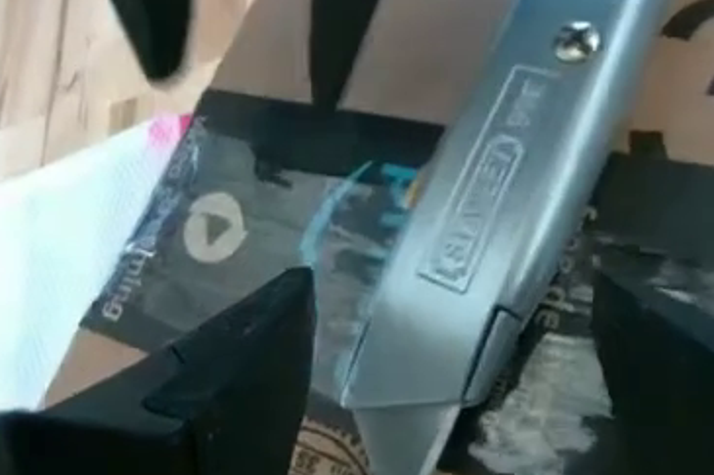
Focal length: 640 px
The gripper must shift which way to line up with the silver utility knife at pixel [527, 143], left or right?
Right
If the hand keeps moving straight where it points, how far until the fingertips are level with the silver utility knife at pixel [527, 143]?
About 24 millimetres
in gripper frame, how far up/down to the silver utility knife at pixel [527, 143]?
Up: 21 millimetres
